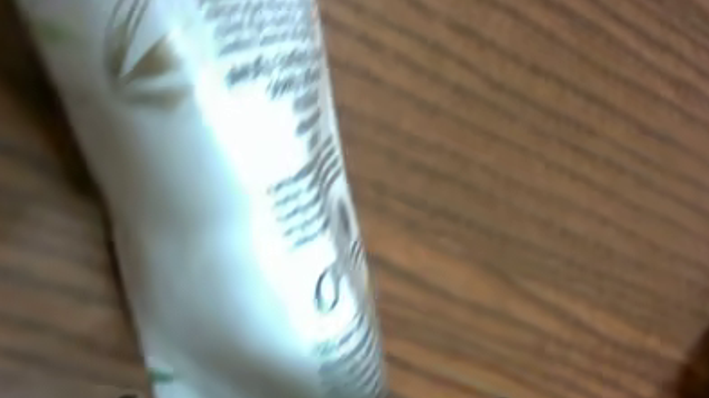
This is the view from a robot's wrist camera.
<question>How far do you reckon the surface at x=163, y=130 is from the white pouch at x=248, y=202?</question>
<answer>Best guess: 1.6 centimetres.</answer>
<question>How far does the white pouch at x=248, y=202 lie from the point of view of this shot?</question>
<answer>Close to 8.7 centimetres.</answer>
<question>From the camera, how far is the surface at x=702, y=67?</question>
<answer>Roughly 21.4 centimetres from the viewpoint.</answer>
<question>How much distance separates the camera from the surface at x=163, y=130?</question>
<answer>About 8.3 centimetres.</answer>
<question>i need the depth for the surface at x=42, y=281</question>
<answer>Somewhere near 10.8 centimetres.</answer>
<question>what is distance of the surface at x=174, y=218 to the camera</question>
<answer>9.0 centimetres, roughly.</answer>
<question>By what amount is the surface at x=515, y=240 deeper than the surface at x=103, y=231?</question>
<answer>Around 6.3 centimetres deeper.</answer>
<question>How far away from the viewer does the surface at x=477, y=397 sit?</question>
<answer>Depth: 17.9 centimetres.</answer>
